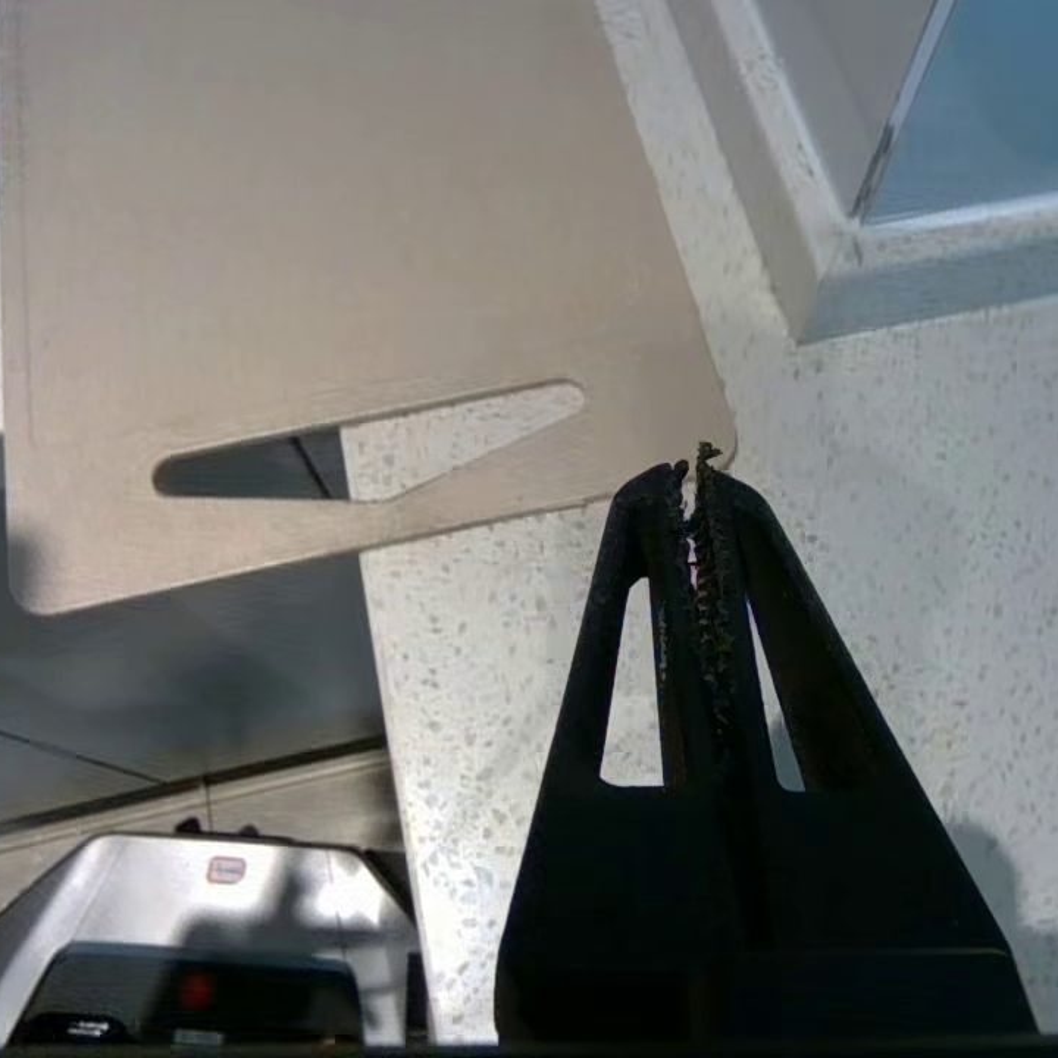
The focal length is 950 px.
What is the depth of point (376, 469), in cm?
33.6
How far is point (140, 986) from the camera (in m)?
0.87
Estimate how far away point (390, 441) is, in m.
0.34
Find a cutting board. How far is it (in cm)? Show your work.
Position in the image: (335, 237)
Opposite edges: (3, 307), (688, 289)
Span in the image = sqrt((688 - 3)^2 + (307 - 289)^2) = 685 px
True span: about 25.8 cm
Distance from the camera = focal length * true span / span in the image = 950 * 25.8 / 685 = 35.8 cm
